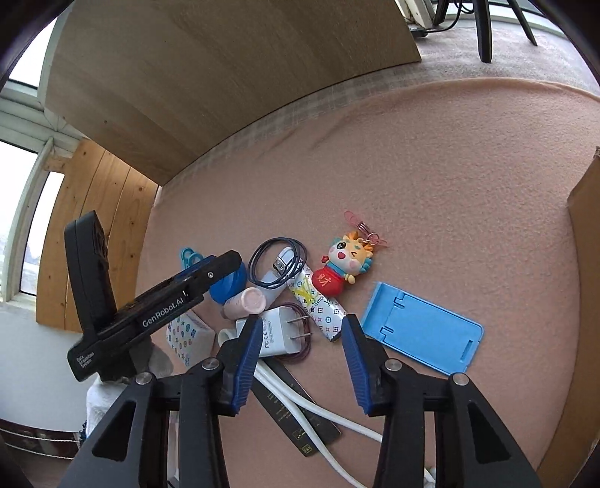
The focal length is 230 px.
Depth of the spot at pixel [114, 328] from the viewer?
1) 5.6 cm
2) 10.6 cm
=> 2) 10.6 cm
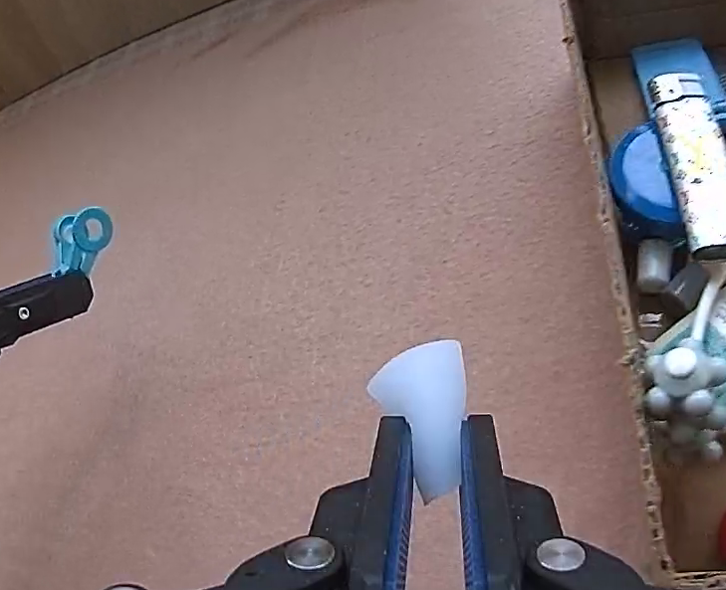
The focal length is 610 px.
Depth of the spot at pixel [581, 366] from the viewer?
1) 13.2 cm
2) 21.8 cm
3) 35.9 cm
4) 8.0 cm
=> 2) 21.8 cm
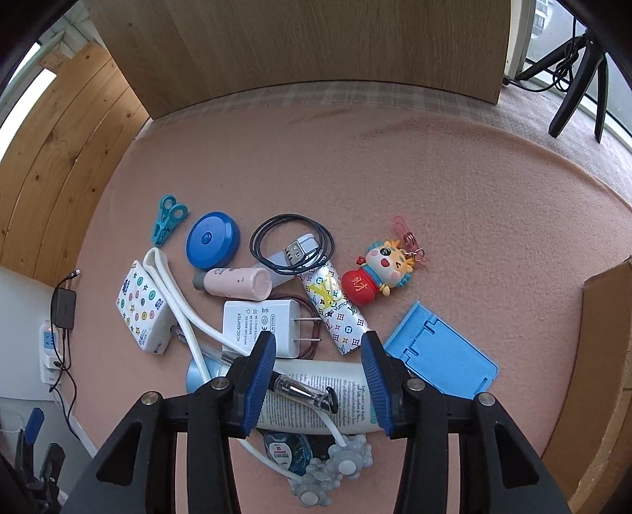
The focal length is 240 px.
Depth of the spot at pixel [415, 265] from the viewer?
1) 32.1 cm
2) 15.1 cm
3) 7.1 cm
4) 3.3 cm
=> 2) 15.1 cm
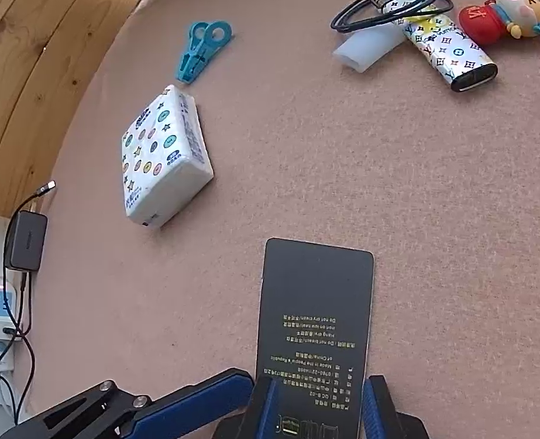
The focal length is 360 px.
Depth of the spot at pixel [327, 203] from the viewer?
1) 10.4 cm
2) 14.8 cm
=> 2) 14.8 cm
